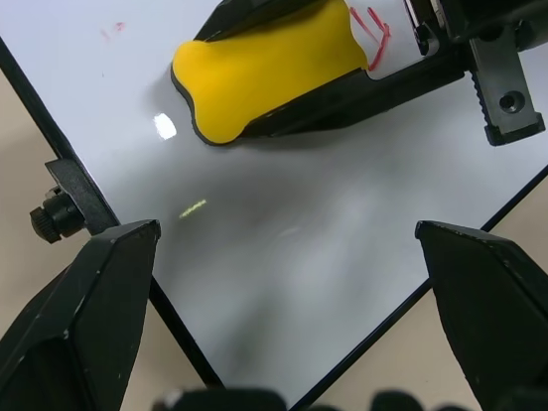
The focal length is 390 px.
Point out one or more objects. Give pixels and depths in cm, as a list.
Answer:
- smooth yellow eraser (264, 65): 12.9 cm

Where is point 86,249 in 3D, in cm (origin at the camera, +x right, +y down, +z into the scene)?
(-3.6, 0.9, 7.4)

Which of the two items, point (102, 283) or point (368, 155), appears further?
point (368, 155)

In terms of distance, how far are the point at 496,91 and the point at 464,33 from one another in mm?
21

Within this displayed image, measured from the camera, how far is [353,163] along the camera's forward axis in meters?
0.163

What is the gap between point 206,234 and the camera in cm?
13.6

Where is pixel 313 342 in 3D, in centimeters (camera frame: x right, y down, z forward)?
(1.5, 5.1, 14.7)

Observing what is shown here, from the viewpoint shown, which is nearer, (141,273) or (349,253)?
(141,273)

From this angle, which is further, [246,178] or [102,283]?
[246,178]

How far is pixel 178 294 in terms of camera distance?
0.423 ft

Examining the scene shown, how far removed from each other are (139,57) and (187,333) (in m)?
0.095

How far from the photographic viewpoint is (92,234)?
11.8cm

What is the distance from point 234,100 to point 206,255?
0.053 meters

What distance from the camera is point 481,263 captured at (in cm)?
8.0

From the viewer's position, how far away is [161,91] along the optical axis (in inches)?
5.30

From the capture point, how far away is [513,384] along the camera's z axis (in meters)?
0.070

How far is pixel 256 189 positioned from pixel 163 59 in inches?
2.24

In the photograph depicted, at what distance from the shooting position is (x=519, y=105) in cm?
12.2
